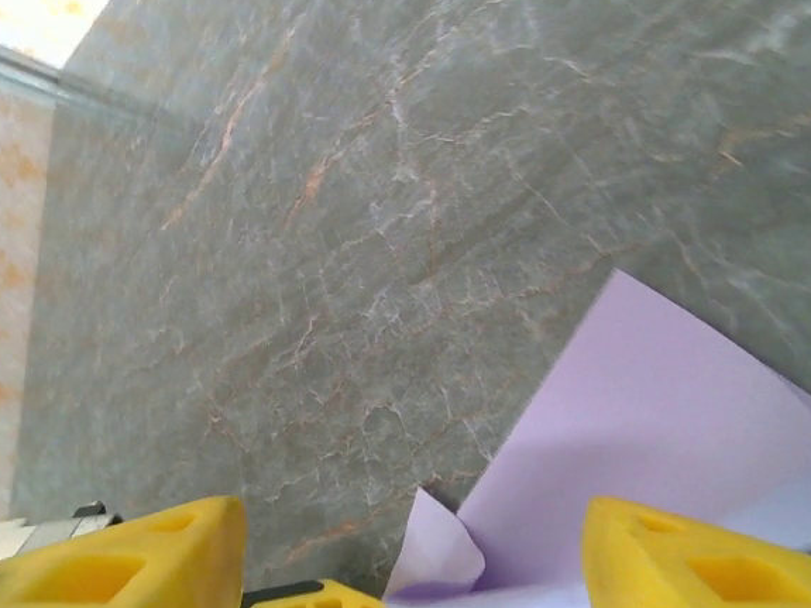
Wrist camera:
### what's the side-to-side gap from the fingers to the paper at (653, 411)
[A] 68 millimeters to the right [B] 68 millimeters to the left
A

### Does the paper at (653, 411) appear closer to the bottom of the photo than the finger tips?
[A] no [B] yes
A

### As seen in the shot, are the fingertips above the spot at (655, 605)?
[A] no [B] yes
B

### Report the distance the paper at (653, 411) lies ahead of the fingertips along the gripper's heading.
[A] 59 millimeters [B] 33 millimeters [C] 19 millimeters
A

